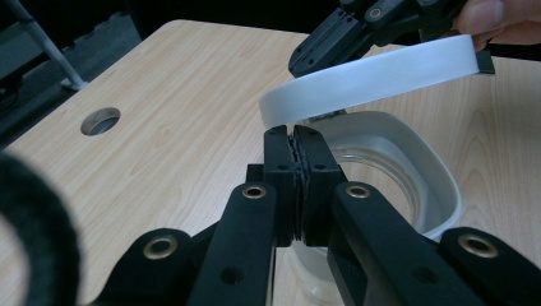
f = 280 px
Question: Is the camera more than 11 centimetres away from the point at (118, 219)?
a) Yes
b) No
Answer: a

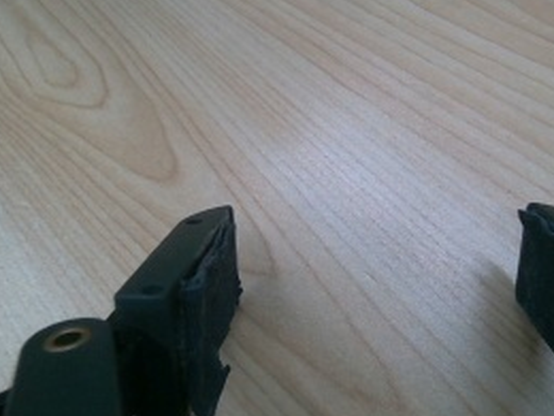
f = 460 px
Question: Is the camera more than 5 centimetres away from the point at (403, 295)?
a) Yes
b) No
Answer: a

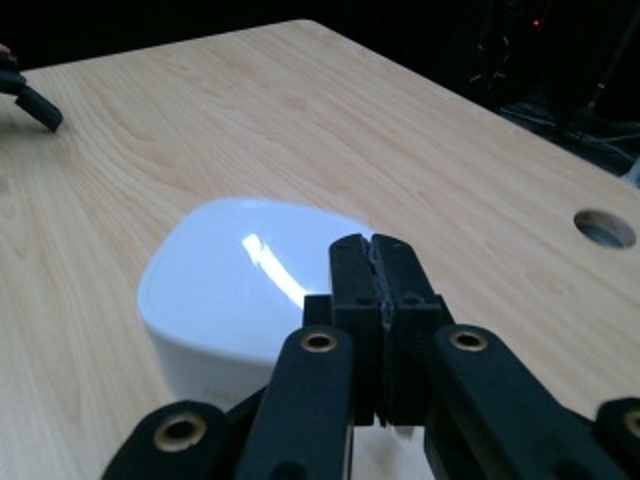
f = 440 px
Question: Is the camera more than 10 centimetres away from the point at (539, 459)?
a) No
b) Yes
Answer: a

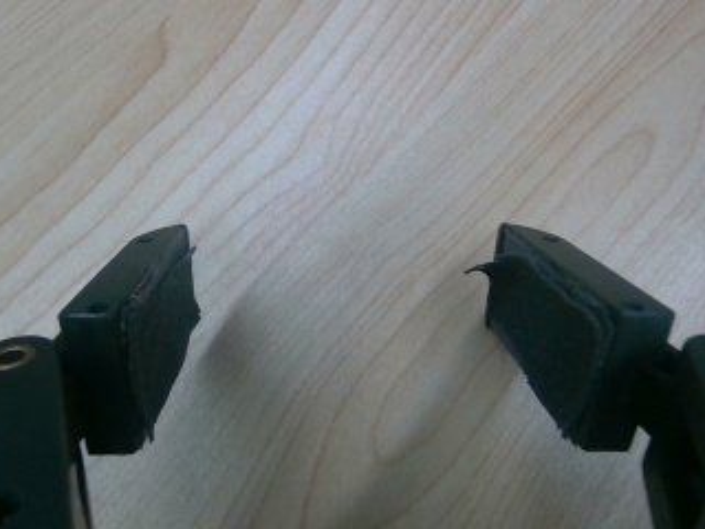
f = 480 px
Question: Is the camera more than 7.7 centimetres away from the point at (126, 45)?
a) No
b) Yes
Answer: b

